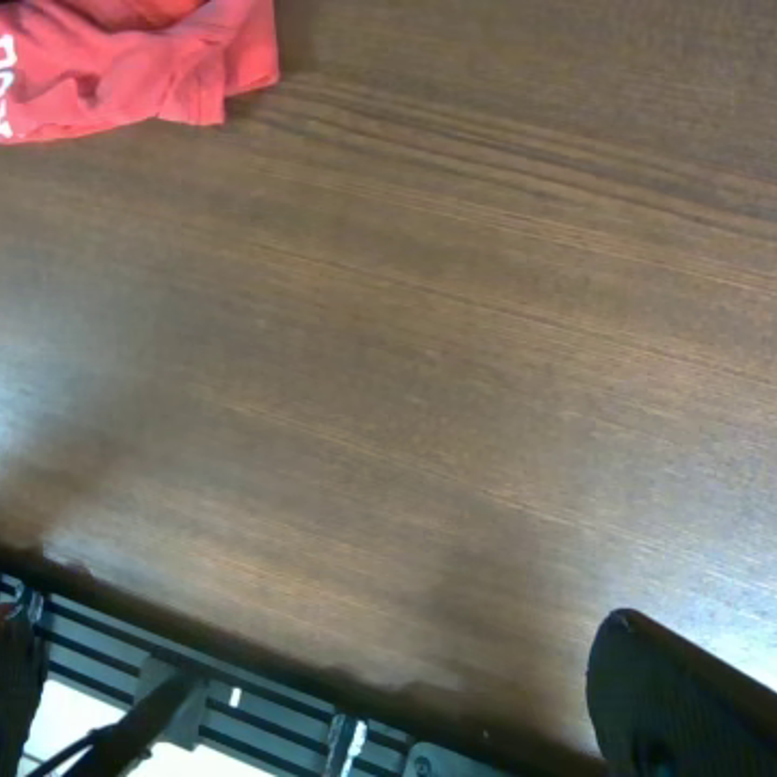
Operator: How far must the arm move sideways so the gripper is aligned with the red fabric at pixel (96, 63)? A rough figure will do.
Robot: From here, 0.14 m left.
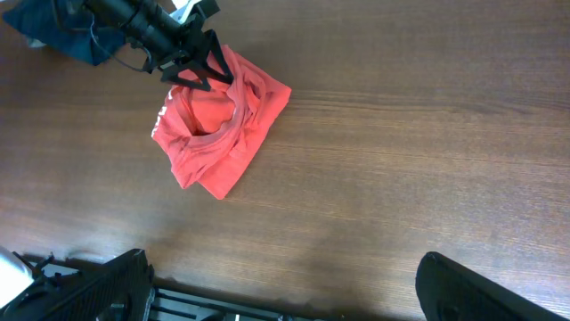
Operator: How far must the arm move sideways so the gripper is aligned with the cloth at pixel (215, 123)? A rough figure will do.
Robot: From here, 0.11 m left.
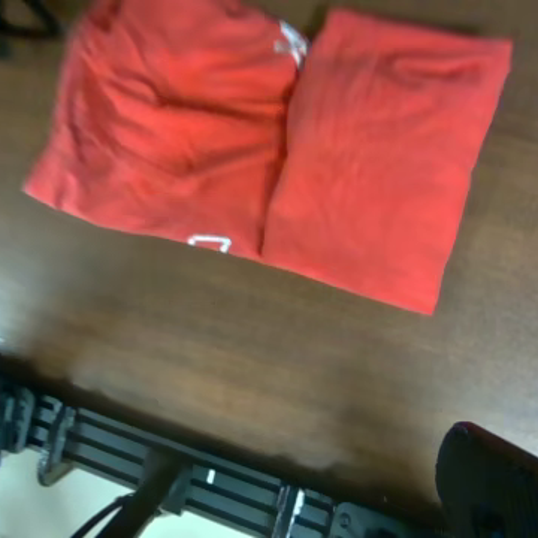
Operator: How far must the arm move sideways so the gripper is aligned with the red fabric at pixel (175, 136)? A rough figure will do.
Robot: From here, 0.04 m left.
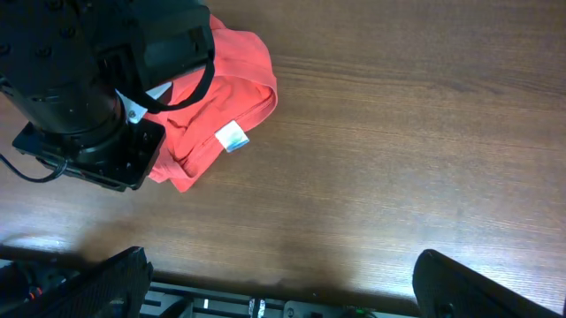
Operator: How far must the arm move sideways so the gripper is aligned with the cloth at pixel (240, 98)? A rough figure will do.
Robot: From here, 0.06 m left.
